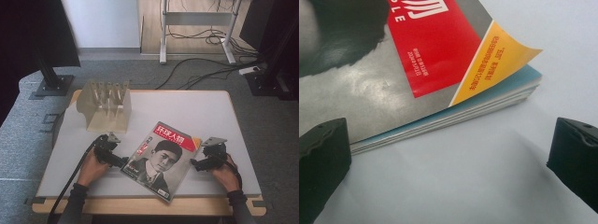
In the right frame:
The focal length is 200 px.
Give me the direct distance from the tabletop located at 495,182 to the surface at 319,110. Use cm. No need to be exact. roughly 9 cm
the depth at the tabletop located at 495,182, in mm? roughly 97 mm
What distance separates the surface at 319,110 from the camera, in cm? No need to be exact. roughly 10 cm
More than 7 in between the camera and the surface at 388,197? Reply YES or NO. NO
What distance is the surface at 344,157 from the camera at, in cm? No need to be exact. roughly 8 cm
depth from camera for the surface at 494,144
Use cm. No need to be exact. roughly 11 cm
